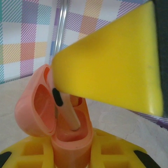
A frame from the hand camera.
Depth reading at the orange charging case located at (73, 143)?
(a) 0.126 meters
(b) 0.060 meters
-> (b)
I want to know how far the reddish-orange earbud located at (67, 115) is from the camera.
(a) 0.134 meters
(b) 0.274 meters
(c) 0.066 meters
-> (c)
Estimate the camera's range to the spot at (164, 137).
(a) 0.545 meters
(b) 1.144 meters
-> (a)
